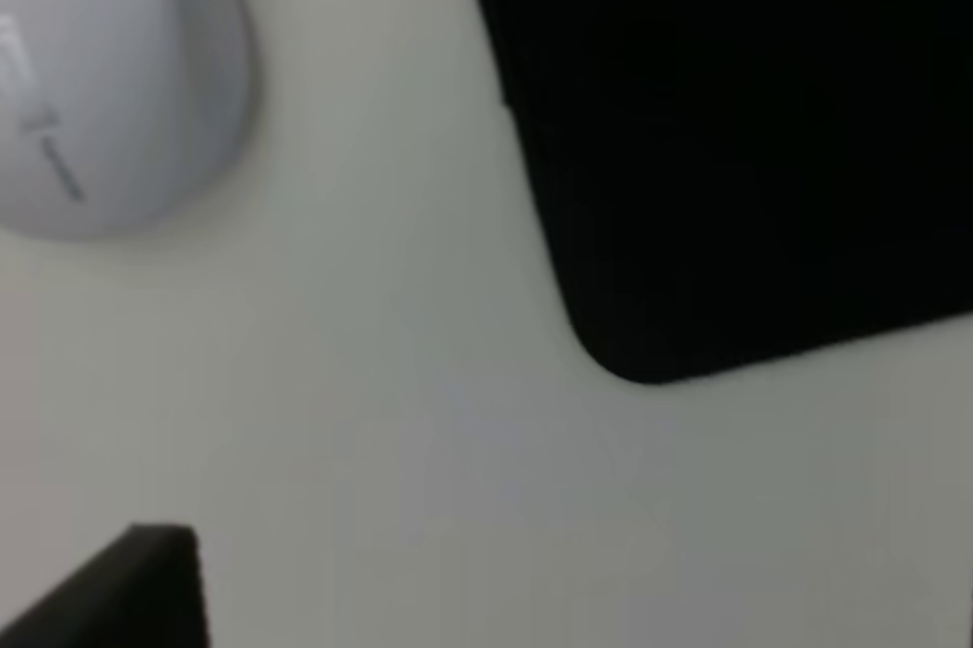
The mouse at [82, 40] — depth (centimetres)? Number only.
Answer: 18.8
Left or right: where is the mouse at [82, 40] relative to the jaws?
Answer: left
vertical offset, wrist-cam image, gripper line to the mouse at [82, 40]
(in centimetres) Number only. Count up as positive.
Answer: 3.5
